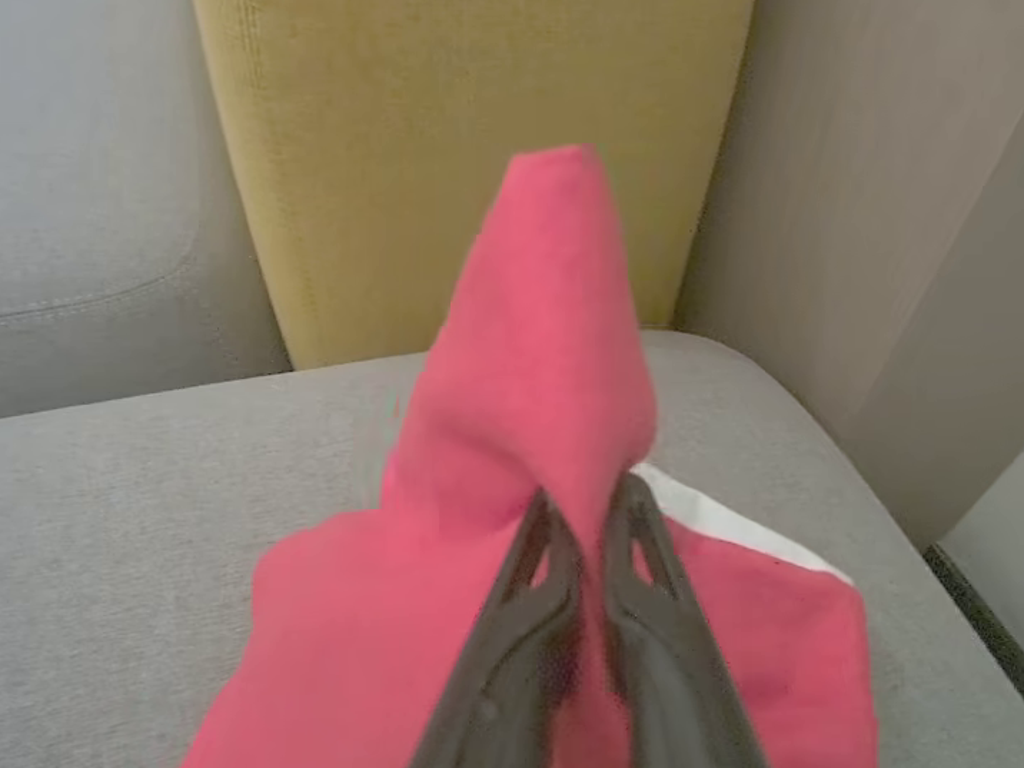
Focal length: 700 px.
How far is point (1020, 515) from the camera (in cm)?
57.9
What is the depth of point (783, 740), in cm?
23.2
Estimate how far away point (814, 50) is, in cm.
39.0
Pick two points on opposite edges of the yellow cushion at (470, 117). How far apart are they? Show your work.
Physical span ≈ 28.8 cm
Edge pixels: (223, 117), (724, 117)
Span in pixels = 724 - 223 = 501 px
